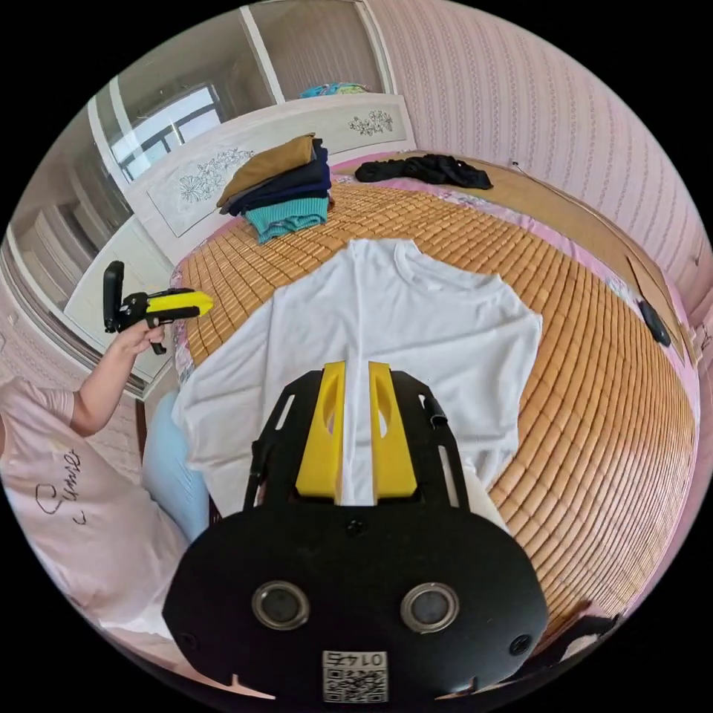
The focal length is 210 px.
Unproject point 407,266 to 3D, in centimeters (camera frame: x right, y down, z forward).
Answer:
(8.7, -17.1, 34.0)

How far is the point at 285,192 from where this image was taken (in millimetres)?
419

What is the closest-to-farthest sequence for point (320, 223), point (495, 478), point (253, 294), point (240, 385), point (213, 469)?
1. point (495, 478)
2. point (213, 469)
3. point (240, 385)
4. point (253, 294)
5. point (320, 223)

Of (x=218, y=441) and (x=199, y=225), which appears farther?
(x=199, y=225)

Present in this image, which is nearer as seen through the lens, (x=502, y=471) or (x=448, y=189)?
(x=502, y=471)

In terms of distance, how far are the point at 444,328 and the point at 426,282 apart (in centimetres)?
9.4

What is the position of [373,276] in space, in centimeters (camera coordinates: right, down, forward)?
(2.6, -15.0, 34.5)

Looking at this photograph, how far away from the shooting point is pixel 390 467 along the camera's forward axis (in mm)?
63

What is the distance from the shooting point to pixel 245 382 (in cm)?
28.4

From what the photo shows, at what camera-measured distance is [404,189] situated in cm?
54.9

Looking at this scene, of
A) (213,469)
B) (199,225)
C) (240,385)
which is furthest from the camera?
(199,225)

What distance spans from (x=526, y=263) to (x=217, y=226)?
3.883 feet

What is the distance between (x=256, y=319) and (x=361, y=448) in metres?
0.28

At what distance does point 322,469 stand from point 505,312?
0.32 meters

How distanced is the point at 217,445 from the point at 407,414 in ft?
0.94

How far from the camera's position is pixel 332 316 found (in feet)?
1.03

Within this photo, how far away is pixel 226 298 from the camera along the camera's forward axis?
0.41 m

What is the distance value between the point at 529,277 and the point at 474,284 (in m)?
0.13

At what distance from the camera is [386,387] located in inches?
3.77

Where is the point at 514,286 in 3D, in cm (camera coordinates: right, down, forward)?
(26.8, -13.1, 28.3)

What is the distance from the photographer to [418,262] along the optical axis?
0.34 meters

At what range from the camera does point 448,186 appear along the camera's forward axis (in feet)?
1.78
